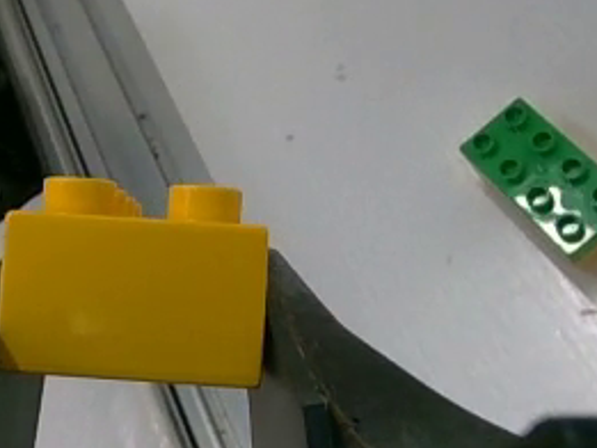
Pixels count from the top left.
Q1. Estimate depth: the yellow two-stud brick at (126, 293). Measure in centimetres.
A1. around 10.5 centimetres

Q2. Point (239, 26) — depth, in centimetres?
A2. around 48.4 centimetres

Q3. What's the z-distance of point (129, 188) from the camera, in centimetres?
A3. around 47.8 centimetres

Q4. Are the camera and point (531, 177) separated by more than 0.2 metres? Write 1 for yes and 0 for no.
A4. 1

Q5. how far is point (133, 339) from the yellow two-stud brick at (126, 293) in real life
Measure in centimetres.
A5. around 0.5 centimetres

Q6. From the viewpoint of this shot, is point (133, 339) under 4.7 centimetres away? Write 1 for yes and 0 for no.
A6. 0

